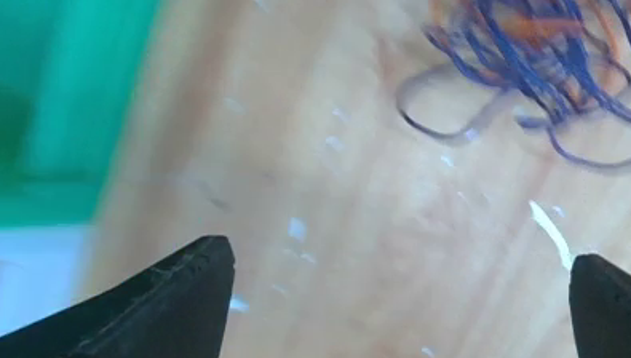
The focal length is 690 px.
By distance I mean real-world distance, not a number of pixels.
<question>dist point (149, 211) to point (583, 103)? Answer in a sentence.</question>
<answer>The vector from point (149, 211) to point (583, 103) has a length of 17.8 cm.</answer>
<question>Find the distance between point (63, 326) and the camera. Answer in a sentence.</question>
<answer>Relative to the camera, point (63, 326) sits at a depth of 9.9 cm.</answer>
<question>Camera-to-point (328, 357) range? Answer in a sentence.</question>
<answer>Along the camera's viewing axis, point (328, 357) is 29.6 cm out.</answer>
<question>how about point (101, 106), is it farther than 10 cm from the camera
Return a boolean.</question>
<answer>true</answer>
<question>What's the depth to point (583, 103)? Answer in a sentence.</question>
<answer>The camera depth at point (583, 103) is 26.8 cm.</answer>
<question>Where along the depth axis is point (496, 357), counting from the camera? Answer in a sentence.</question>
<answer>The photo places point (496, 357) at a depth of 29.6 cm.</answer>
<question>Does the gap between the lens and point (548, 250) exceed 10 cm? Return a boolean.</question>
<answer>true</answer>
